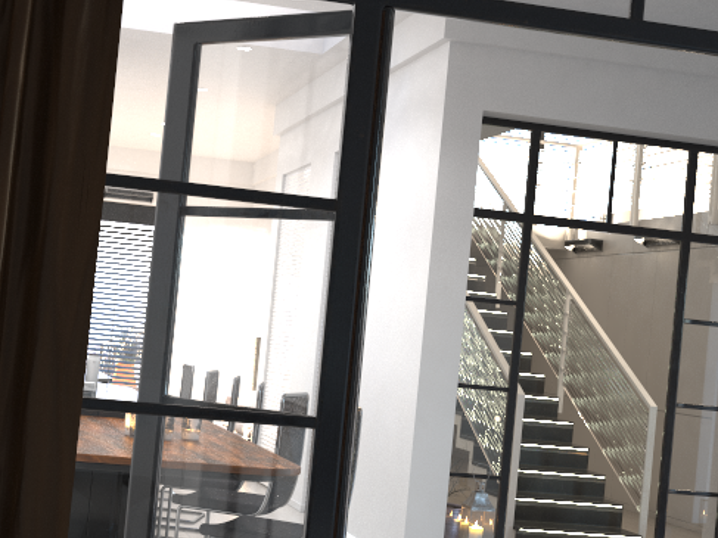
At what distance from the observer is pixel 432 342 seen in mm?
7586

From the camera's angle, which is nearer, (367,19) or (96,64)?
(96,64)

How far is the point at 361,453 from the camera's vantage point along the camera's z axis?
8.43 meters

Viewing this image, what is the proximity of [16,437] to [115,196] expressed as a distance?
66cm

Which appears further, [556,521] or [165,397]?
[556,521]

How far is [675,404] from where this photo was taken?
26.9 feet

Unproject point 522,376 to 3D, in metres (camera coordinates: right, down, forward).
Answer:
(1.32, 0.88, 10.88)

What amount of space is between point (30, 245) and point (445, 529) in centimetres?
557

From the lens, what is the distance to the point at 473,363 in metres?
7.86

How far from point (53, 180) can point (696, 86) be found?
619cm

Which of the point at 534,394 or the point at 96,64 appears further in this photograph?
the point at 534,394

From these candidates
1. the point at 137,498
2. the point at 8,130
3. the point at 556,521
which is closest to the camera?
the point at 8,130

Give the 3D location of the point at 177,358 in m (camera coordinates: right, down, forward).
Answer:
(-0.42, 0.21, 2.98)

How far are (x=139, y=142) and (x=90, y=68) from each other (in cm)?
40

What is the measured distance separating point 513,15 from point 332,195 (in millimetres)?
628

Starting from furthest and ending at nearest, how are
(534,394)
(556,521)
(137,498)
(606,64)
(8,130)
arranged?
(534,394)
(556,521)
(606,64)
(137,498)
(8,130)

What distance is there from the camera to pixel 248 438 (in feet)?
9.93

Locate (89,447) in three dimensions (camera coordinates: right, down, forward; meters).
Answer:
(-0.61, 0.41, 2.92)

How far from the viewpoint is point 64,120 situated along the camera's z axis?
2560 mm

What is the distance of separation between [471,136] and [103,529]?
5.10 metres

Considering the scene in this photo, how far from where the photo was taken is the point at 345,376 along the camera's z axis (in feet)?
10.1

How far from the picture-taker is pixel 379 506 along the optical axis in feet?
26.2

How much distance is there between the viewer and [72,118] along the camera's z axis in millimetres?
2566
